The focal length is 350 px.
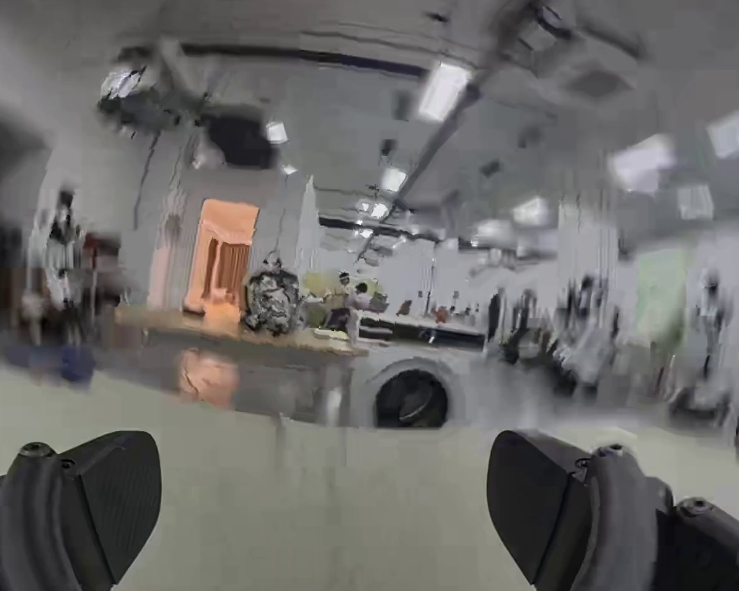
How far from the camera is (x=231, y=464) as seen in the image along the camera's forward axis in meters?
0.586

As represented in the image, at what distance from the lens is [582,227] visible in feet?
20.066

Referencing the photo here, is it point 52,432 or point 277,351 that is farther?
point 277,351

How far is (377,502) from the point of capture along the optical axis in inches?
21.69

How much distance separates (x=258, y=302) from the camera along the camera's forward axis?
137.2cm

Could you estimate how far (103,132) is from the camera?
416.4 centimetres

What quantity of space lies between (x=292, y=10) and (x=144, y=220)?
4.310 meters

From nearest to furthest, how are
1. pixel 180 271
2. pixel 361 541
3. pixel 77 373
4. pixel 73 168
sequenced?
pixel 361 541
pixel 77 373
pixel 73 168
pixel 180 271

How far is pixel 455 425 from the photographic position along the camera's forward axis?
149.0cm

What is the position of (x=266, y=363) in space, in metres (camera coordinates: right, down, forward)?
(-0.397, 0.273, 1.324)

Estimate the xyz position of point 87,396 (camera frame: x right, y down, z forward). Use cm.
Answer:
(-66.7, 26.2, 64.6)

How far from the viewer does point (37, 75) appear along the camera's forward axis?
8.118 feet

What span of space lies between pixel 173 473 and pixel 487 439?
30.90 inches

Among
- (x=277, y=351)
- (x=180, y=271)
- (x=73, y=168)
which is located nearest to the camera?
(x=277, y=351)

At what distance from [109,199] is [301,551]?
6.338 meters

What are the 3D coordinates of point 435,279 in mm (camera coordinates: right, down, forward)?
(1567, -375, 8289)

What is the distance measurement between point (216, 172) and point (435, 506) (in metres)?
6.883

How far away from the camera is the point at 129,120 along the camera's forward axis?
14.937 feet

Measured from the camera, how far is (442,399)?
1.513m

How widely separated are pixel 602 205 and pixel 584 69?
464.3cm

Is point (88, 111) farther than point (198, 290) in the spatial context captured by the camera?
No

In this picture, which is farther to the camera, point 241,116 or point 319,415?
point 241,116

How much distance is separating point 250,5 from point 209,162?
10.228 ft
